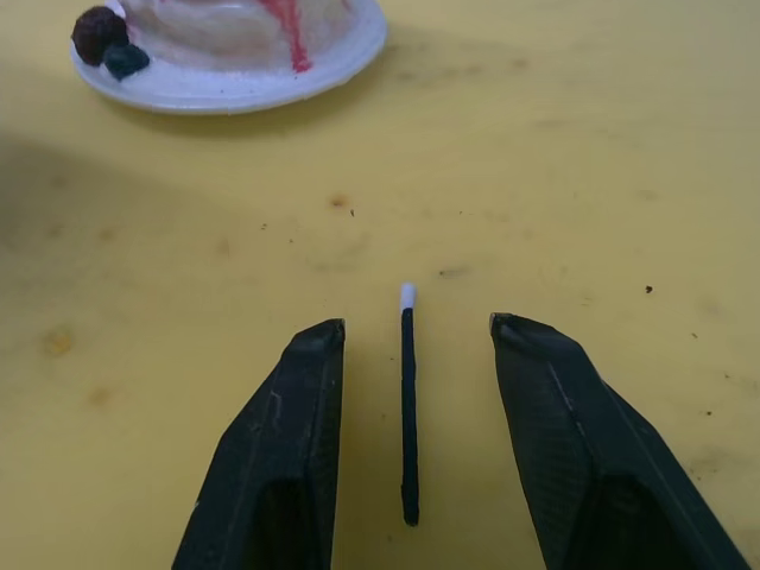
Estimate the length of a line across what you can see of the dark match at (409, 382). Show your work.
Real span ~ 5.6 cm
Edge pixels: (409, 283), (411, 525)
Apparent span = sqrt((411 - 409)**2 + (525 - 283)**2) = 242 px
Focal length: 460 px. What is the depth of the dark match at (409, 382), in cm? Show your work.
Distance from the camera = focal length * real span / apparent span = 460 * 5.6 / 242 = 10.6 cm
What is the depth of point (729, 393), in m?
0.102
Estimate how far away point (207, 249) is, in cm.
12.6
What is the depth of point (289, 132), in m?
0.160
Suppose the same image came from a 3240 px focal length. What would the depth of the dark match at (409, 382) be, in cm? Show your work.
Distance from the camera = focal length * real span / apparent span = 3240 * 5.6 / 242 = 75.0 cm
